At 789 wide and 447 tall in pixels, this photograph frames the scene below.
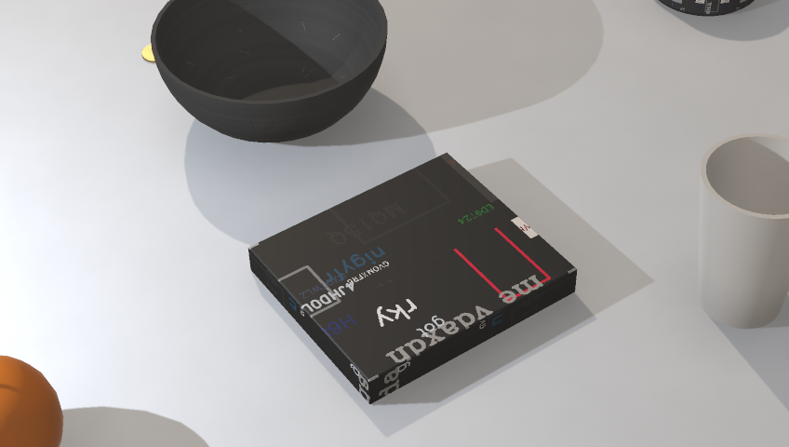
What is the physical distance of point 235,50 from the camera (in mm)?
1022

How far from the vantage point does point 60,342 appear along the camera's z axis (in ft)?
2.787

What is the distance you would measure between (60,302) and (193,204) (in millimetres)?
109

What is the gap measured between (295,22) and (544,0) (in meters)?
0.191

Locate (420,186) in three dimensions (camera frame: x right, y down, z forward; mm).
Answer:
(16, -23, 909)

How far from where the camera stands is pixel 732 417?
80.1 cm

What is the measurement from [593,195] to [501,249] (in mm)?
95

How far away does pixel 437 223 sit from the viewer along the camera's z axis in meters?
0.886

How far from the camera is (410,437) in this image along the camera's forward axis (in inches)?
31.30

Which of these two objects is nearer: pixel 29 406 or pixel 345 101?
pixel 29 406

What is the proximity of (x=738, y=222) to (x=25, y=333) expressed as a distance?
16.07 inches

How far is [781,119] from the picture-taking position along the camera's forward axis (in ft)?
3.221

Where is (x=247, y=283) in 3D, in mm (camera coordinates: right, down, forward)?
(-88, 36, 881)

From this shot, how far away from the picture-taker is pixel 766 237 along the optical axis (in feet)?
2.575

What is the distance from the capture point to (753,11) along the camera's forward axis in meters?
1.070

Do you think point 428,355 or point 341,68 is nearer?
point 428,355

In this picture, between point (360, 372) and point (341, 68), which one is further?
point (341, 68)
